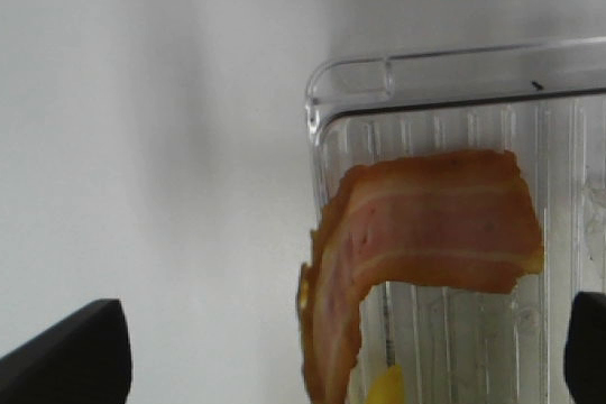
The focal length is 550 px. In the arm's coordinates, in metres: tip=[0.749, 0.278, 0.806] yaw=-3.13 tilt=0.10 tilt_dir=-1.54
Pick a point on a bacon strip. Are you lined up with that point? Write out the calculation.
Bacon strip: at (448, 219)
Where the gripper would land: (346, 300)
Gap right in the image ≈ 0.035 m
Gap up in the image ≈ 0.005 m
Image right, in the arm's axes = (cos(yaw), sin(yaw)) = (cos(-3.13), sin(-3.13)) = (-1.000, -0.012)
Image up, in the arm's axes = (-sin(yaw), cos(yaw)) = (0.012, -1.000)
Move = gap right * image right + gap up * image up = 0.035 * (-1.000, -0.012) + 0.005 * (0.012, -1.000) = (-0.035, -0.005) m
Goal = tip + move = (0.749, 0.278) + (-0.035, -0.005) = (0.714, 0.273) m
Length of the move = sqrt((-0.035)^2 + (-0.005)^2) = 0.035 m
Lined up (within 0.02 m)? 0.035 >= 0.02, so no
